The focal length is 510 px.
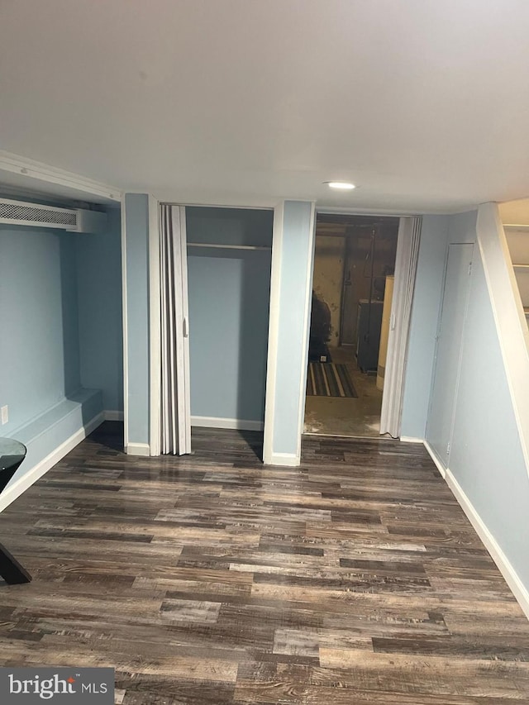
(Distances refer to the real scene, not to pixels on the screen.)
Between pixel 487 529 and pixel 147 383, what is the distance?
2694 mm

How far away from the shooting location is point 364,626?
2482 mm

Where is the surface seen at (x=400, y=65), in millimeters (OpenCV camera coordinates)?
(252, -531, 952)

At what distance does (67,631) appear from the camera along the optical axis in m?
2.36

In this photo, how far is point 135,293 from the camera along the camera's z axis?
161 inches

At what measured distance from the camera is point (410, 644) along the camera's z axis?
2.38 m

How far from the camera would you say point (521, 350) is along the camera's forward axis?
289 cm

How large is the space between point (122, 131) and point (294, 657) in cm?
223

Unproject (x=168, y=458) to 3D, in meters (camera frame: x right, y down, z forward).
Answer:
(-0.81, 0.89, 4.31)

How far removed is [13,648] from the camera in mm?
2244

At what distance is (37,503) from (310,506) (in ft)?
6.10

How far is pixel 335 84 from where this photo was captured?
1.07 m

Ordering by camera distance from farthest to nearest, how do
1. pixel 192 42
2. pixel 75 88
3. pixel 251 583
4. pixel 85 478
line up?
pixel 85 478
pixel 251 583
pixel 75 88
pixel 192 42

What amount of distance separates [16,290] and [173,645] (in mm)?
2701

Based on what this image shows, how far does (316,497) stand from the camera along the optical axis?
12.2 ft

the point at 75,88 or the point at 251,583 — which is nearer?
the point at 75,88

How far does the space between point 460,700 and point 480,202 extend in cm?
282

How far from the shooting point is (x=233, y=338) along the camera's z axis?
4.82 metres

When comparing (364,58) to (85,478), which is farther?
(85,478)

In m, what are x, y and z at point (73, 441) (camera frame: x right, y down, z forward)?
(-1.63, 0.76, 4.38)

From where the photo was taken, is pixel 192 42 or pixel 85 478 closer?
pixel 192 42

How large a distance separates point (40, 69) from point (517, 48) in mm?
916

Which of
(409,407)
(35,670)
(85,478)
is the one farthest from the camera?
(409,407)
